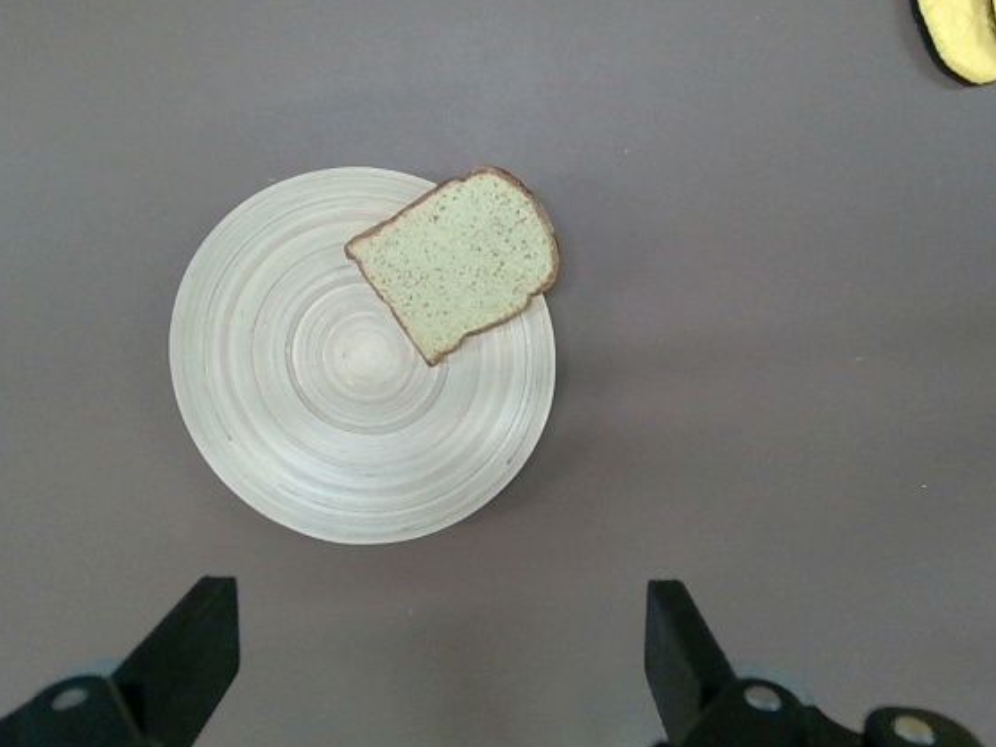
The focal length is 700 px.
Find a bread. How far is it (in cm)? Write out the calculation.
Pixel: (466, 257)
Endpoints: (390, 304), (544, 209)
Apparent size = sqrt((544 - 390)^2 + (304 - 209)^2) = 181 px
Real size ≈ 14.0 cm
Distance from the camera = focal length * real size / apparent size = 700 * 14.0 / 181 = 54.1 cm
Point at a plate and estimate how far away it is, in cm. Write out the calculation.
Pixel: (314, 409)
Endpoints: (220, 222), (488, 499)
Apparent size = sqrt((488 - 220)^2 + (499 - 222)^2) = 385 px
Real size ≈ 29.9 cm
Distance from the camera = focal length * real size / apparent size = 700 * 29.9 / 385 = 54.4 cm
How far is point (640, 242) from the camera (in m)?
0.56
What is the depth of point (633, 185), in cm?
54.9
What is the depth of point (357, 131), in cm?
54.6
